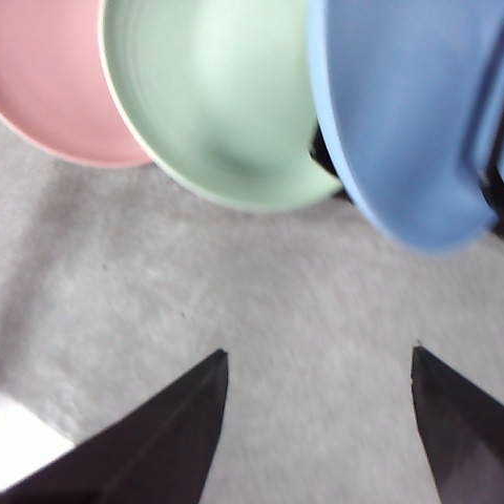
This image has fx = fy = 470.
(1) Looking at the image, are the gripper's fingertips to the left or to the right of the pink plate at (37, 65)?
Solution: right
(2) Would carrying the pink plate at (37, 65) to the blue plate at (412, 76) move it farther from the camera or closer to the camera?
Solution: closer
(3) Is the blue plate at (412, 76) situated to the left of the gripper?
Solution: no
(4) Compared with the blue plate at (412, 76), which side is the green plate at (207, 76) on in the image, left or right?
Solution: left
(5) Which vertical direction in image space increases the gripper's clearance from the green plate at (207, 76)?
Solution: down
(6) If the gripper has to get away from the blue plate at (412, 76), which way should it move vertically in the image, down or up?
Solution: down
